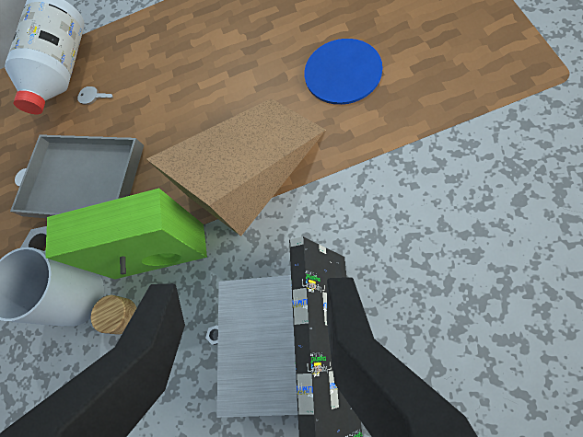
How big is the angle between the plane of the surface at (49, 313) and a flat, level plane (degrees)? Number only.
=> 90
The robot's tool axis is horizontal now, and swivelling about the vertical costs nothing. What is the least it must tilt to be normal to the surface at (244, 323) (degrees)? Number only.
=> 90
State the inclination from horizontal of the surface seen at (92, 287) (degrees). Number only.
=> 88
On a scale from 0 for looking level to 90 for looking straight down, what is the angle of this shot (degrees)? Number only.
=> 68
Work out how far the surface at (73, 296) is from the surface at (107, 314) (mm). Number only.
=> 35
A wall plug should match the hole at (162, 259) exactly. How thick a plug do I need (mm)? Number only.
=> 38
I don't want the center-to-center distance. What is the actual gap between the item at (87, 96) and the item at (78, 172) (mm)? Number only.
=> 55
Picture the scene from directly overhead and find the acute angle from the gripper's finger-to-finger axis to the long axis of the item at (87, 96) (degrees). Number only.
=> 12
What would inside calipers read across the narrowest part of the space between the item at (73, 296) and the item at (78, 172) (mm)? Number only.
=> 50
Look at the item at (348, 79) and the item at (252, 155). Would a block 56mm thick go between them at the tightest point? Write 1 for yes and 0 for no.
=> 0
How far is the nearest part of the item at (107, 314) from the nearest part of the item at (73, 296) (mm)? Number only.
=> 9
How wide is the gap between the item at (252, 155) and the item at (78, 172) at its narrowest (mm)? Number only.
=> 71
